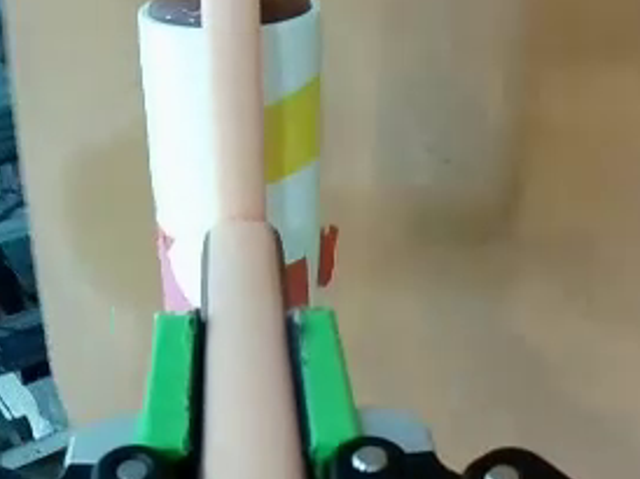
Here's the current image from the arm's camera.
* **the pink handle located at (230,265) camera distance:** 15.9 centimetres
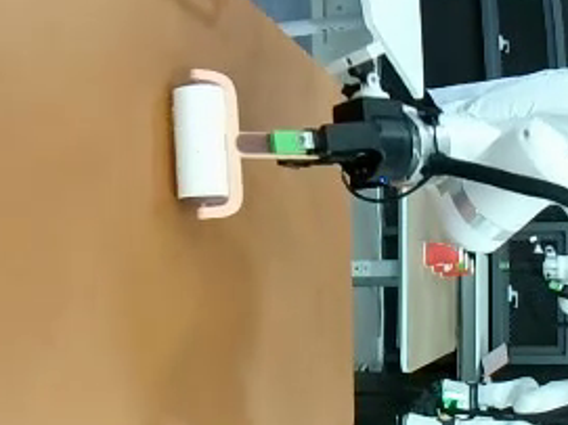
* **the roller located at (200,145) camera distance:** 66.4 centimetres
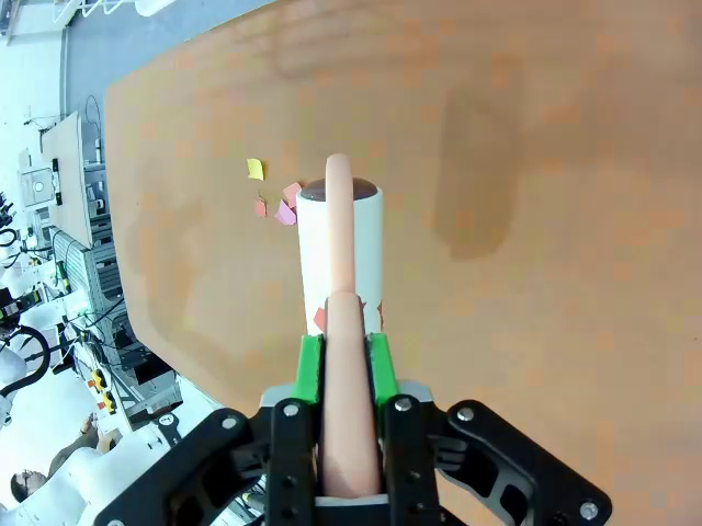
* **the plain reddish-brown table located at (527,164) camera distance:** 26.2 centimetres
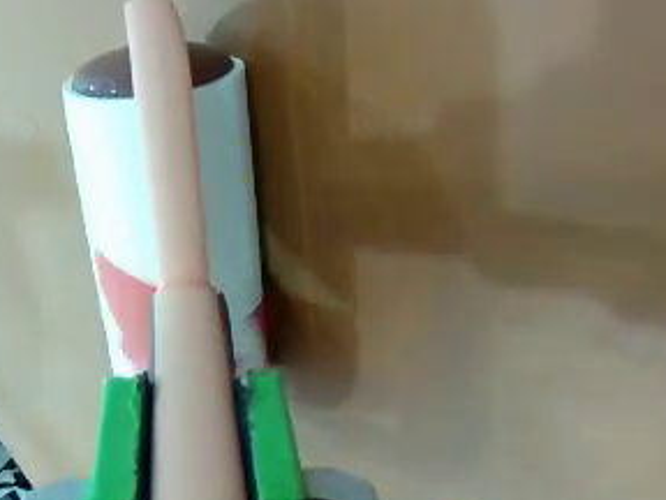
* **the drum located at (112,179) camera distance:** 18.3 centimetres
